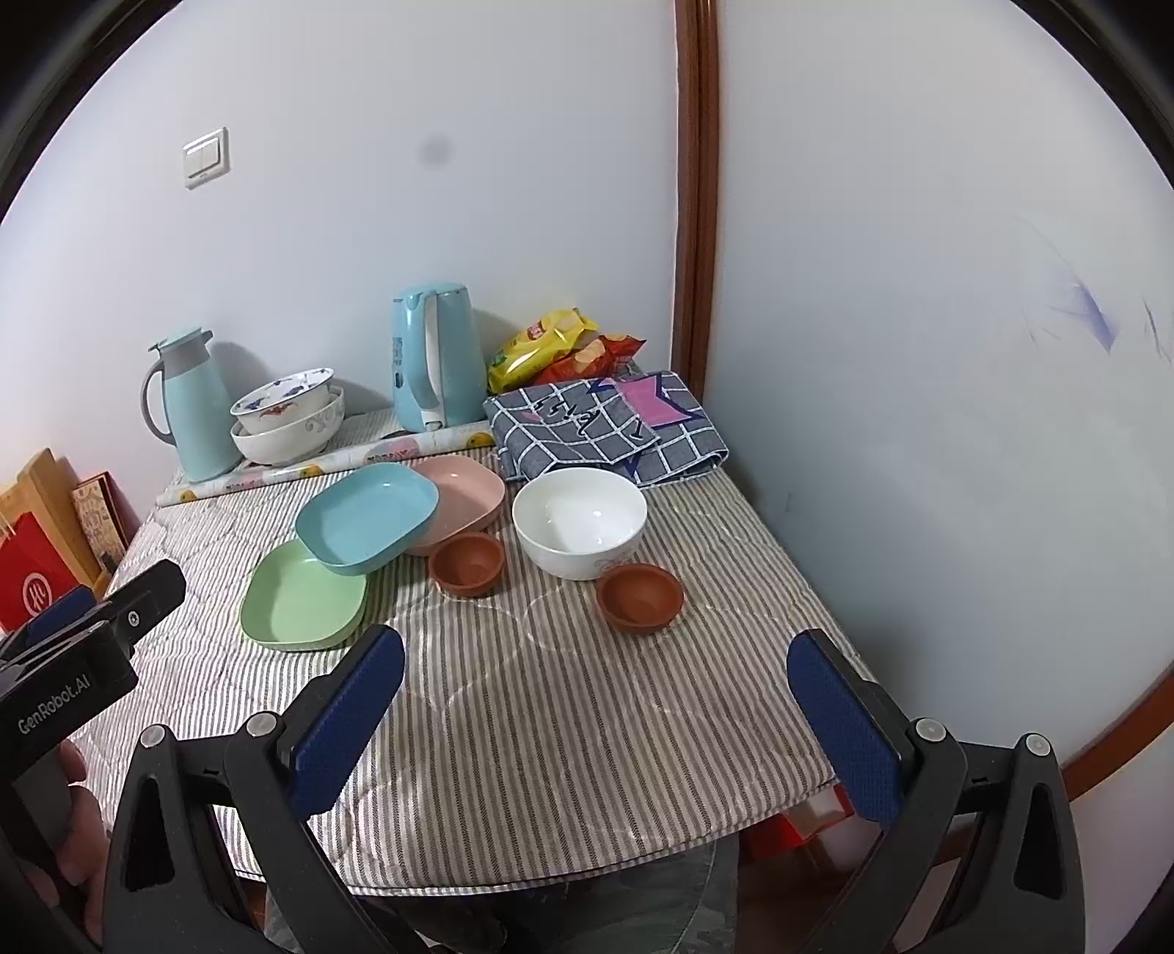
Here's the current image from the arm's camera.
**Question:** Sliding the camera sideways to centre the pale green plate @ (295,607), which way should it move, right or left?
**Answer:** left

**Question:** Which side edge of the image, right or left, would the pale green plate @ (295,607) reach if pushed sideways along the longest route out?
**Answer:** right

